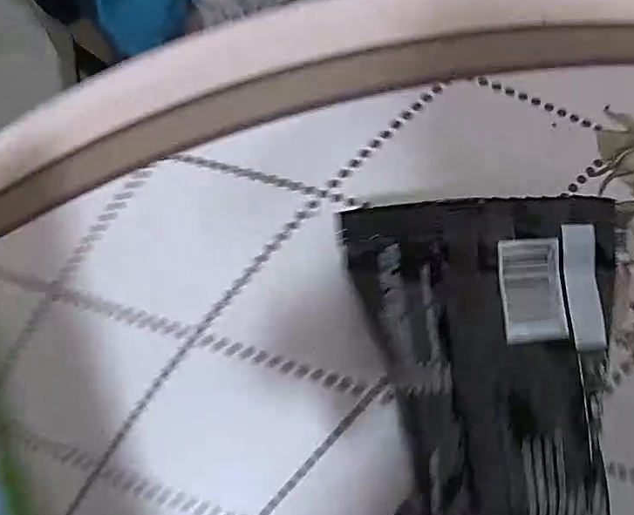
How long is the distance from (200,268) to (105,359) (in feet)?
0.140

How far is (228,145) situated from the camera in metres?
0.165

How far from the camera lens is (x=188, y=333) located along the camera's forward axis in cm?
15.8

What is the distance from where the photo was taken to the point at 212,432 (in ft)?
0.500

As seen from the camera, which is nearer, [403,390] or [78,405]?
[403,390]

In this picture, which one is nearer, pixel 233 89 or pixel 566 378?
pixel 566 378

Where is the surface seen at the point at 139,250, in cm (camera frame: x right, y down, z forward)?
(-5.6, -0.5, 16.4)

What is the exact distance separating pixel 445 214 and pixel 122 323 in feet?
0.335

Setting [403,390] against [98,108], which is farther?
[98,108]

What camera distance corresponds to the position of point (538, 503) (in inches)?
4.96

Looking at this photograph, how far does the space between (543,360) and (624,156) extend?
0.239 ft

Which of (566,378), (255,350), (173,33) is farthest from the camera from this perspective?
(173,33)

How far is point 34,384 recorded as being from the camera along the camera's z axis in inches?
6.47

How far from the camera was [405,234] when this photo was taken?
14.2 cm

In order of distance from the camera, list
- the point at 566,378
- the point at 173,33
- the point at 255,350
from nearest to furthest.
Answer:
the point at 566,378 < the point at 255,350 < the point at 173,33

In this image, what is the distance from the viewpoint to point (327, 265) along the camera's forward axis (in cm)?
15.4

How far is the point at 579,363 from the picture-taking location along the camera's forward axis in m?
0.130

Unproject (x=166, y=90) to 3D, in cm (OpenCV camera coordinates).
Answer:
(-5.1, -5.7, 16.9)

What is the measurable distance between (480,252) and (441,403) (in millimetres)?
42

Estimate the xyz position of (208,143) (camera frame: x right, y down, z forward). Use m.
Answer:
(-0.035, -0.037, 0.166)

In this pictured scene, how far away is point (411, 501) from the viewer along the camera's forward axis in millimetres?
140

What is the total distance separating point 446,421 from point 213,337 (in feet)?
0.236

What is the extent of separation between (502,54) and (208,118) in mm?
93
